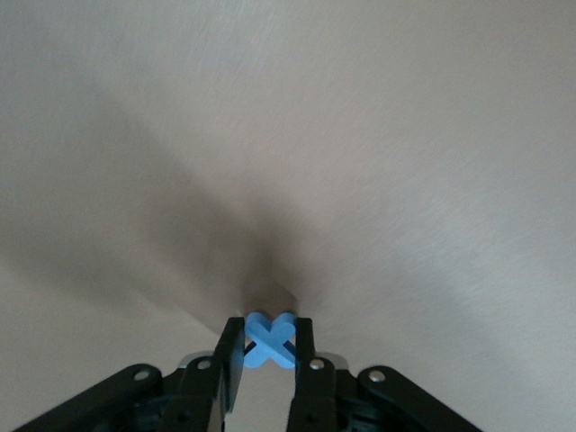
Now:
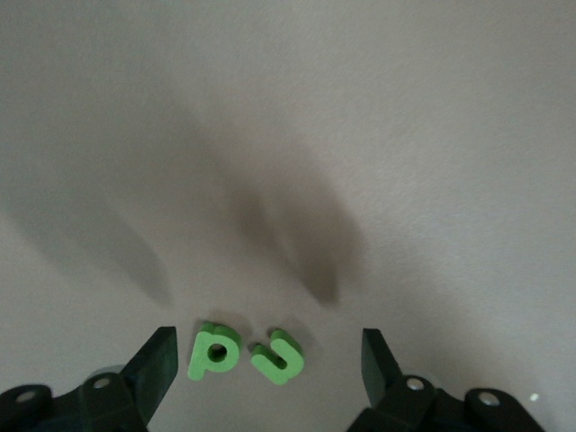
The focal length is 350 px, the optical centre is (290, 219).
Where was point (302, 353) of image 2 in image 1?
out of view
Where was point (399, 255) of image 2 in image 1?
out of view
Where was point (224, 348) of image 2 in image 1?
out of view
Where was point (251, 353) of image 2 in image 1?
out of view
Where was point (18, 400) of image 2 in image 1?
on the gripper
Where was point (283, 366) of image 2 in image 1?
out of view
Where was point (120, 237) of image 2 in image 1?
out of view
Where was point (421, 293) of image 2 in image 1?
out of view
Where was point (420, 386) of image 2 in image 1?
on the gripper
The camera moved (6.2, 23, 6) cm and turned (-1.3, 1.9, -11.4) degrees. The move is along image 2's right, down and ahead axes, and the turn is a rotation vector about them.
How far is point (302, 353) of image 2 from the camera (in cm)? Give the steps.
In image 1: out of view, so can't triangulate
Estimated depth ≈ 18.4 cm
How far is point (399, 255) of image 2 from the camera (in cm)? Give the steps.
In image 1: out of view, so can't triangulate
Estimated depth ≈ 16.9 cm
